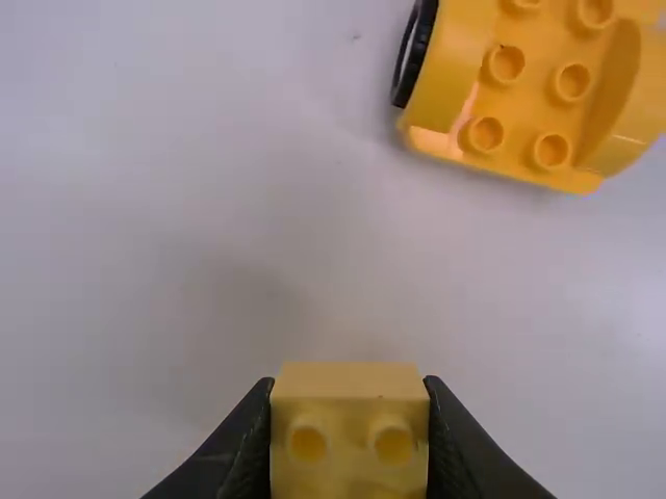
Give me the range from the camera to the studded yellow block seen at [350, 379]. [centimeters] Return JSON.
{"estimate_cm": 9.2}
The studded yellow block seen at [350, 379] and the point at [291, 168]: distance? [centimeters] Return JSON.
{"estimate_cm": 6.2}
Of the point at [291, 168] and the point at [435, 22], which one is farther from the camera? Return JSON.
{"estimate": "point at [291, 168]"}
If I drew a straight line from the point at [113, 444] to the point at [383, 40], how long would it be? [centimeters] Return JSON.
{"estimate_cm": 15.1}
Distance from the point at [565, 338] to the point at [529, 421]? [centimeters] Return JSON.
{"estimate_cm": 3.1}
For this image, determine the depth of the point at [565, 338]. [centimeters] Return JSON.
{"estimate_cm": 13.2}
